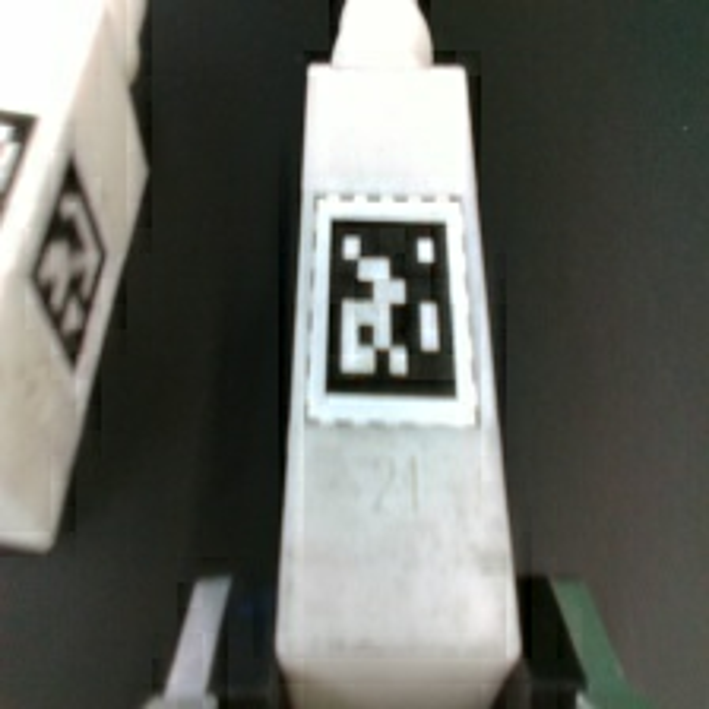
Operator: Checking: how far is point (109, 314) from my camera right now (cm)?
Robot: 12.2 cm
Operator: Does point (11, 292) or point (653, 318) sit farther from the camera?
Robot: point (653, 318)
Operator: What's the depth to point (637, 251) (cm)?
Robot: 13.9 cm
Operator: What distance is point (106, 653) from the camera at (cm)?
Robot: 9.9 cm
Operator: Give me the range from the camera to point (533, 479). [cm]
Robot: 11.6 cm
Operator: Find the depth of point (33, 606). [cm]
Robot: 10.0 cm
